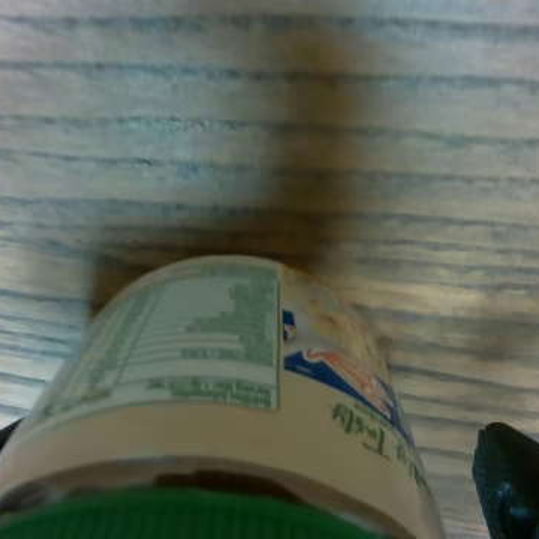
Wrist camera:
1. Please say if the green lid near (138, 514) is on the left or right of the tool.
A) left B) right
A) left
